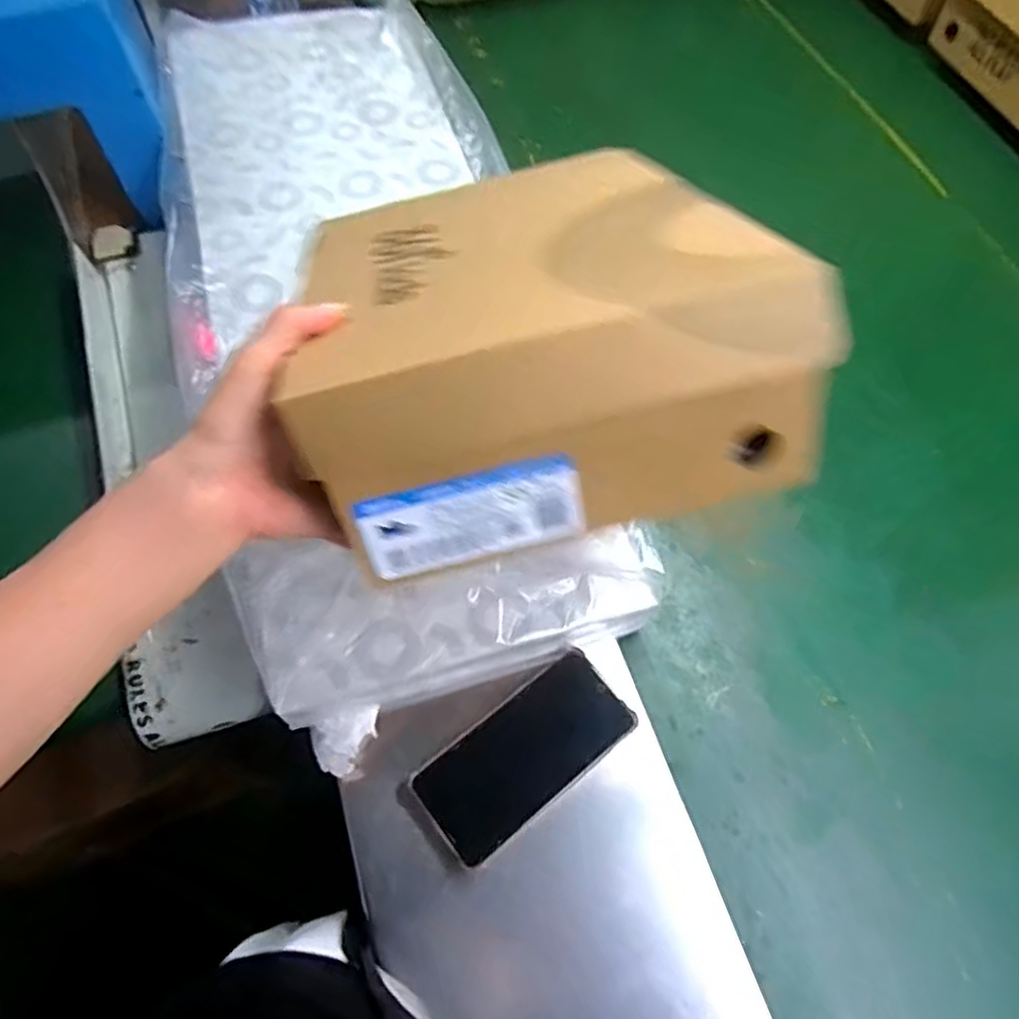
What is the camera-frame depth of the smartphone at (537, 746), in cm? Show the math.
Opposite edges: (437, 830), (607, 684)
Actual size across the view ≈ 16.4 cm
Size in the image = √((607 - 437)² + (830 - 684)²) = 224 px
Focal length ≈ 690 px
Distance from the camera = focal length × actual size / size in the image = 690 × 16.4 / 224 = 50.5 cm
